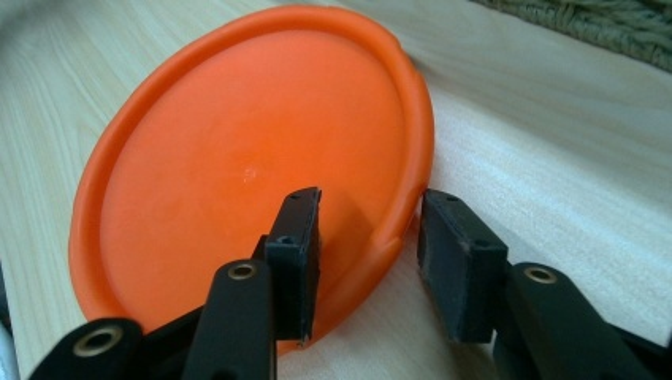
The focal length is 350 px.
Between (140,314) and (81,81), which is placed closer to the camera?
(140,314)

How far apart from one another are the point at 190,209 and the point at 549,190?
131 millimetres

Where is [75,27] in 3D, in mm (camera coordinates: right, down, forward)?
(-214, -133, 281)

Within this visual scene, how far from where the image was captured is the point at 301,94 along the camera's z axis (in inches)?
5.63

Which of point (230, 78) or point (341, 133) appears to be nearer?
point (341, 133)

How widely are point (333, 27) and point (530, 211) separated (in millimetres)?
99

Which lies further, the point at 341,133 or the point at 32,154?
the point at 32,154

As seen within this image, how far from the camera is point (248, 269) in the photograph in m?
0.068

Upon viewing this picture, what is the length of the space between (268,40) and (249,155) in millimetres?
60

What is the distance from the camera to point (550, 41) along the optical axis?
0.424 feet

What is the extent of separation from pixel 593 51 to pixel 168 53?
22.2cm

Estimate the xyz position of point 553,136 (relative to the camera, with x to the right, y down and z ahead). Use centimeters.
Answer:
(7.3, -1.8, 11.4)

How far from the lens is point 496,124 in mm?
123

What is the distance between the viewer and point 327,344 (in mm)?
111

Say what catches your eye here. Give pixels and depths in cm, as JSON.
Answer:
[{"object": "plate", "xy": [236, 159], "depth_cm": 14.7}]

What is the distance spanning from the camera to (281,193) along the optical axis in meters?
0.126

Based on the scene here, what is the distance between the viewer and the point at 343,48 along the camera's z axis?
0.136m

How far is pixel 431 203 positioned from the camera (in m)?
0.082
